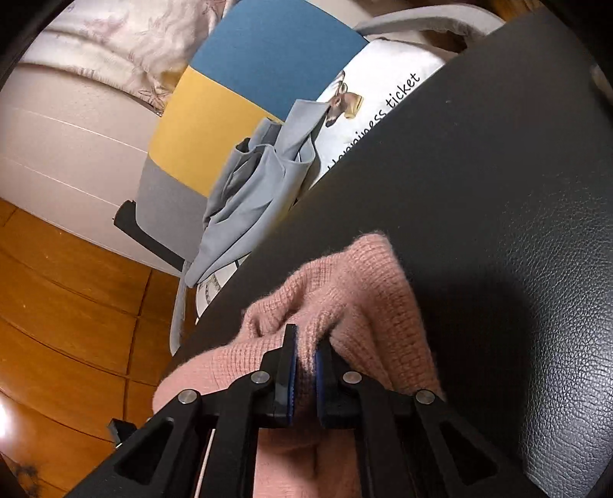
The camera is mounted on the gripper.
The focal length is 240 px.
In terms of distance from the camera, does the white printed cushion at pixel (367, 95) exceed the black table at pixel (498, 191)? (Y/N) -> Y
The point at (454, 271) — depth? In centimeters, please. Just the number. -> 8.8
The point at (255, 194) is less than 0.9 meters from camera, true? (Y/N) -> Y
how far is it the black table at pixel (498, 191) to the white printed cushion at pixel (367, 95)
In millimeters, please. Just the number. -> 407
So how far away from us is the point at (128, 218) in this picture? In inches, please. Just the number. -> 37.0
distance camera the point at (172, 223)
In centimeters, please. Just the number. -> 86.2
